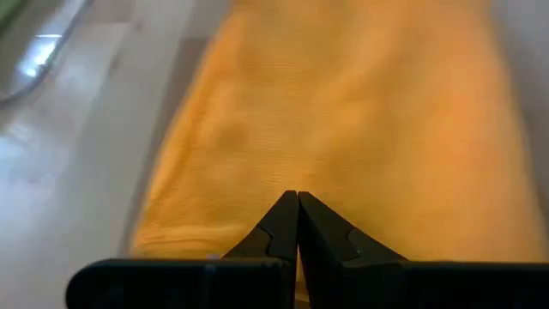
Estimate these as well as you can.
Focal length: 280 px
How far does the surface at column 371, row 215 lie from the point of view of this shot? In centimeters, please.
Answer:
11.0 centimeters
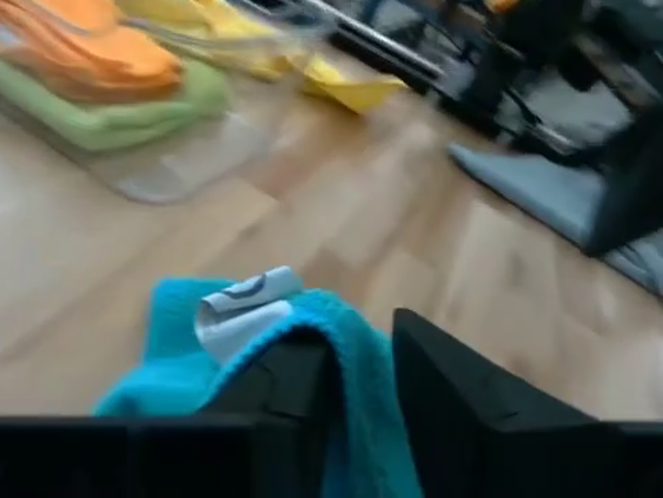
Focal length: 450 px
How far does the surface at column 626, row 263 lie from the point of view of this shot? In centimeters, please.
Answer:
44.4 centimeters
